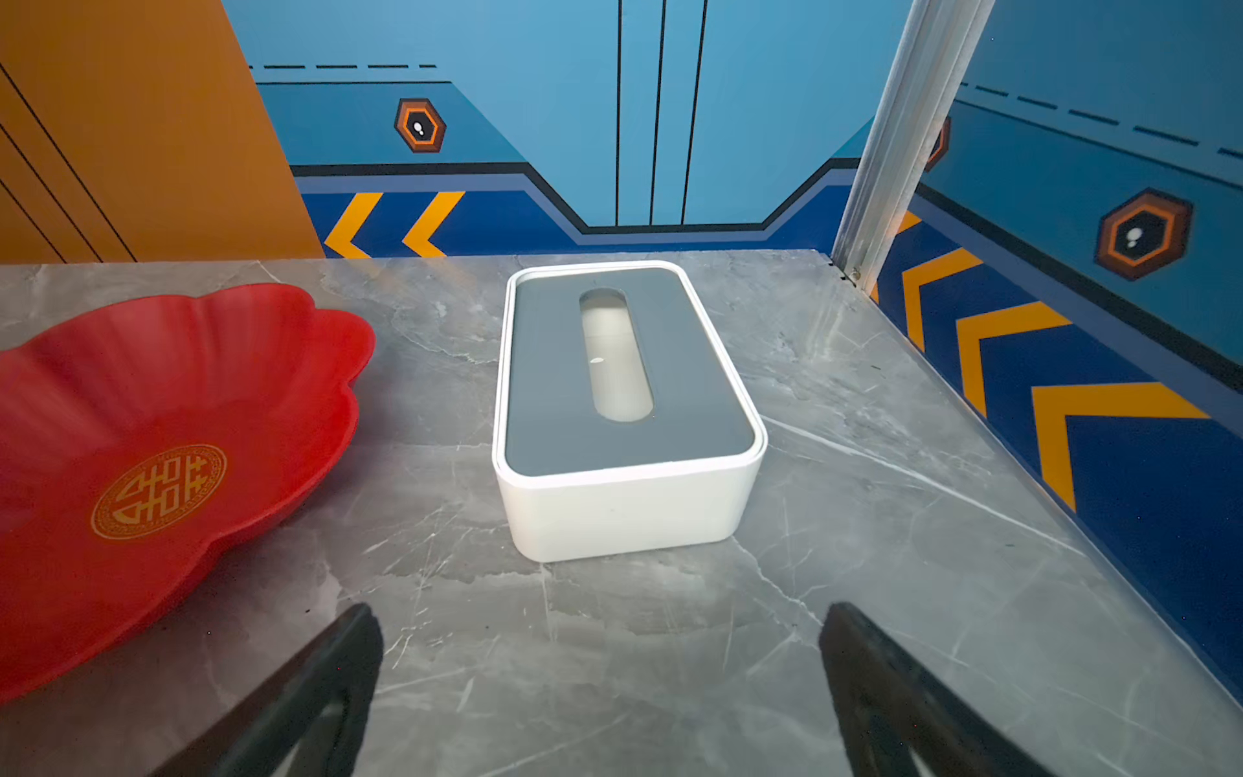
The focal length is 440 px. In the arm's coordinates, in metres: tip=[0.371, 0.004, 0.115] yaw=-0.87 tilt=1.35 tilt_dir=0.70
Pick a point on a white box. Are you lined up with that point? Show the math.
White box: pixel (625, 403)
Spot straight below the gripper: (602, 757)
Gap right in the image: about 0.013 m
Gap up in the image: about 0.120 m
Image right, in the arm's axes = (cos(yaw), sin(yaw)) = (cos(-0.87), sin(-0.87)) = (0.645, -0.764)
Image up, in the arm's axes = (-sin(yaw), cos(yaw)) = (0.764, 0.645)
Move = gap right * image right + gap up * image up = 0.013 * (0.645, -0.764) + 0.120 * (0.764, 0.645) = (0.100, 0.067) m
Goal = tip + move = (0.371, 0.004) + (0.100, 0.067) = (0.471, 0.071) m
Distance to move = sqrt(0.100^2 + 0.067^2) = 0.120 m
Lined up (within 0.02 m)? 0.120 >= 0.02, so no
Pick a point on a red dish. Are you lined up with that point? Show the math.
Red dish: pixel (169, 438)
Spot straight below the gripper: (602, 757)
Gap right in the image: about -0.269 m
Gap up in the image: about 0.148 m
Image right, in the arm's axes = (cos(yaw), sin(yaw)) = (cos(-0.87), sin(-0.87)) = (0.645, -0.764)
Image up, in the arm's axes = (-sin(yaw), cos(yaw)) = (0.764, 0.645)
Move = gap right * image right + gap up * image up = -0.269 * (0.645, -0.764) + 0.148 * (0.764, 0.645) = (-0.060, 0.301) m
Goal = tip + move = (0.371, 0.004) + (-0.060, 0.301) = (0.311, 0.305) m
Distance to move = sqrt((-0.060)^2 + 0.301^2) = 0.307 m
Lined up (within 0.02 m)? 0.307 >= 0.02, so no
